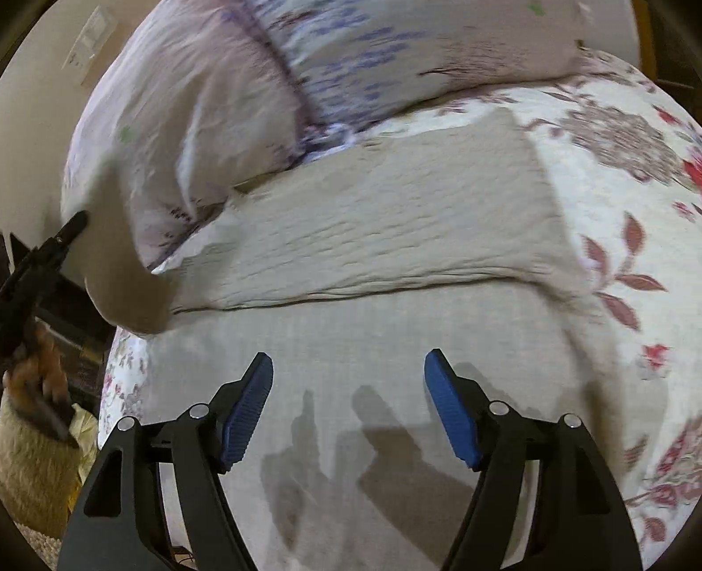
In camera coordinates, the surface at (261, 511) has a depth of 13.0 centimeters.
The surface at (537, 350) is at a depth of 10.6 centimeters.
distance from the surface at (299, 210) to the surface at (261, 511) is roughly 25.4 centimeters
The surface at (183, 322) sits 27.1 centimeters from the camera.
